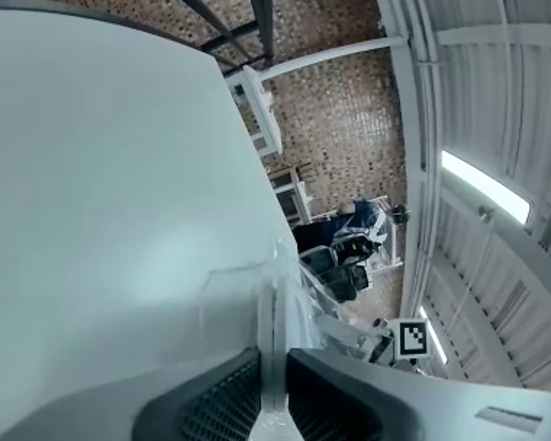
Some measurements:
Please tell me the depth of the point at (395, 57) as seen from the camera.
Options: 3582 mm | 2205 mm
2205 mm
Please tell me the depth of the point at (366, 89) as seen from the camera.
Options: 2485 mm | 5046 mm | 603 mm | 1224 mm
2485 mm
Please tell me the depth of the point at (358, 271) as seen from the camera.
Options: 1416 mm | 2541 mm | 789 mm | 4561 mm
2541 mm
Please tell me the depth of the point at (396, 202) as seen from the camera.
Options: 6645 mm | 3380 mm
3380 mm
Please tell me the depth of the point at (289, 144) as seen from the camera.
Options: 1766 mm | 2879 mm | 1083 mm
2879 mm
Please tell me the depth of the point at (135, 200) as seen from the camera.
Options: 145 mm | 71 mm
145 mm
